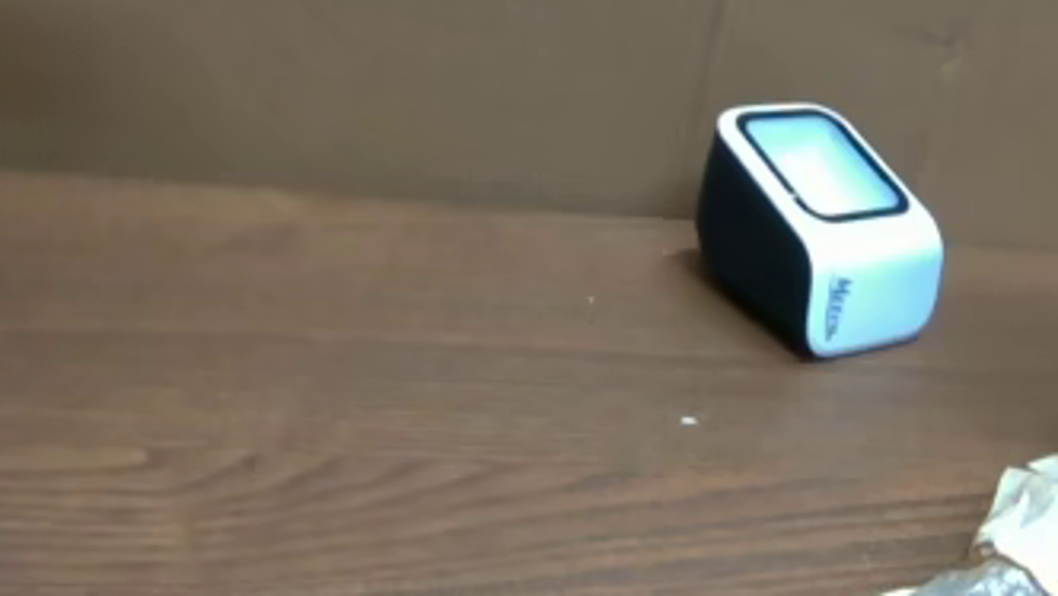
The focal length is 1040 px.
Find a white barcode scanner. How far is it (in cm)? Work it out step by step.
Pixel: (820, 237)
Opposite edges: (718, 138), (914, 334)
Apparent size = √((914 − 718)² + (334 − 138)²) = 277 px
Physical size ≈ 14.3 cm
Depth = focal length × physical size ÷ apparent size = 1040 × 14.3 ÷ 277 = 53.7 cm
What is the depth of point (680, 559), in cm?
37.3
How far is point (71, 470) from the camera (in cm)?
37.3
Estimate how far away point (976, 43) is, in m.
0.61
